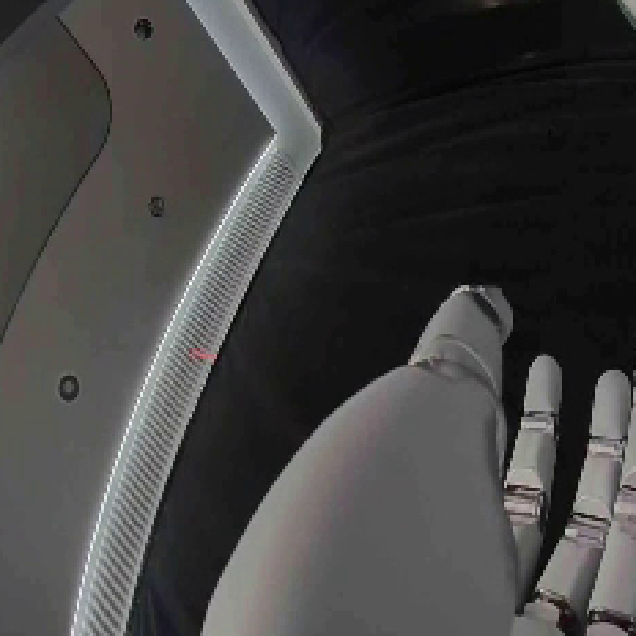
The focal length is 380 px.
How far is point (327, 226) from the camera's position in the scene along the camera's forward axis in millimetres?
1317

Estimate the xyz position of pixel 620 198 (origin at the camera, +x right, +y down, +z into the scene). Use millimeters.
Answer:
(588, -226, 567)

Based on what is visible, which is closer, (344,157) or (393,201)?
(393,201)

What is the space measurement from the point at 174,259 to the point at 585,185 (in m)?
1.35

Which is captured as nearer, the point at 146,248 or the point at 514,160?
the point at 514,160

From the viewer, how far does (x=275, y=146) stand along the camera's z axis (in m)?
1.70

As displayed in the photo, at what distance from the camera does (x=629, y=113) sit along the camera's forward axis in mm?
646

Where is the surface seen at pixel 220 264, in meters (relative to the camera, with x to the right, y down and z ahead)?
(-0.390, -0.173, 1.498)

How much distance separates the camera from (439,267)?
2.729 ft

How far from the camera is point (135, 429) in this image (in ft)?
4.15

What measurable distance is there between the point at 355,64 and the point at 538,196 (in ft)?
3.44

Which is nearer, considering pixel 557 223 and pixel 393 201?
pixel 557 223

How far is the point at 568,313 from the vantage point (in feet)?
1.81

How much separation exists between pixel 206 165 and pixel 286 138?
0.43m

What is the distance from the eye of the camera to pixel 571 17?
817 millimetres

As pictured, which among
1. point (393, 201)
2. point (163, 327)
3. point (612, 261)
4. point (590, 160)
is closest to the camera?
point (612, 261)

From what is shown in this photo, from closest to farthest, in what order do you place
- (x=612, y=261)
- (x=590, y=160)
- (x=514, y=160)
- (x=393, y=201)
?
1. (x=612, y=261)
2. (x=590, y=160)
3. (x=514, y=160)
4. (x=393, y=201)

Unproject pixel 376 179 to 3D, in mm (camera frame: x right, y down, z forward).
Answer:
(185, -383, 1248)

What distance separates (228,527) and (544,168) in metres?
1.08

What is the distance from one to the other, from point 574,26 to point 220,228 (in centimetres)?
139.3

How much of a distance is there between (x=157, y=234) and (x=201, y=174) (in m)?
0.26

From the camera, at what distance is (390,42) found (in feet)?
4.29

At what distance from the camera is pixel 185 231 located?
1.44 meters
